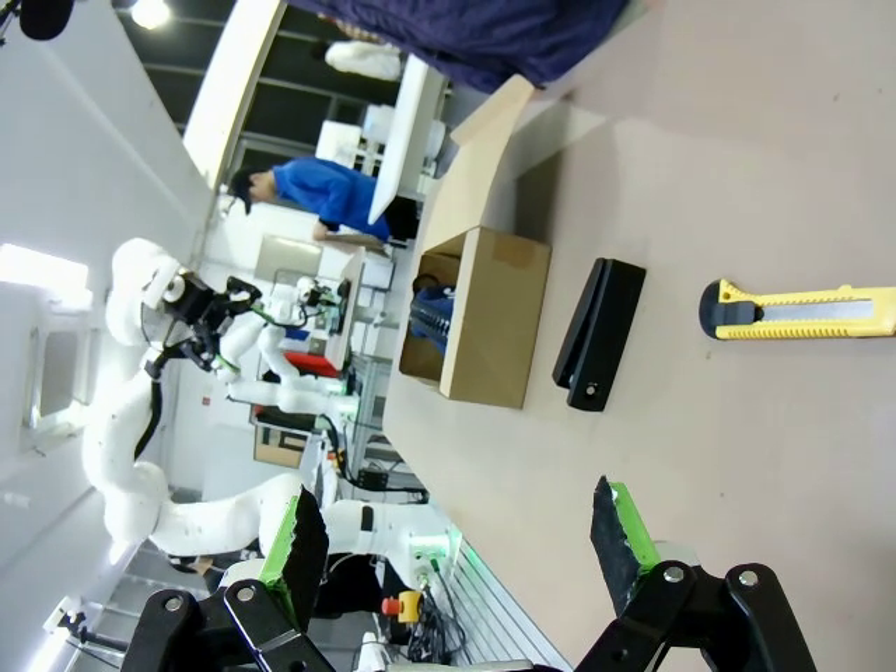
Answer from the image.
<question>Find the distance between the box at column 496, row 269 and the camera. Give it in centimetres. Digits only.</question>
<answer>52.1</answer>
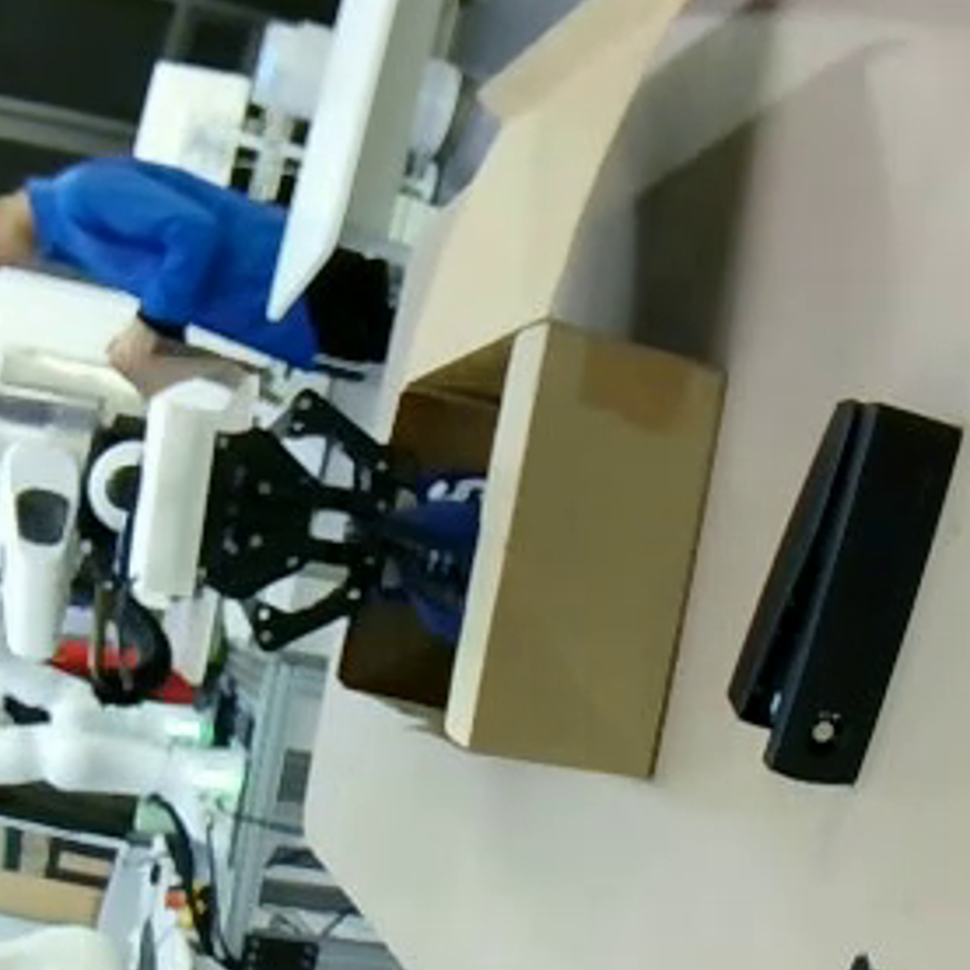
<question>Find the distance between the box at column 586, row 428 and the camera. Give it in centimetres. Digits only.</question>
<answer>52.1</answer>
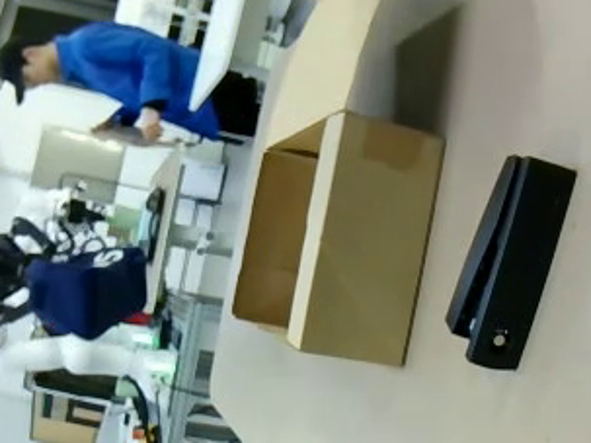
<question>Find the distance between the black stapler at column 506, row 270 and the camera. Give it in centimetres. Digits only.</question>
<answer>38.9</answer>
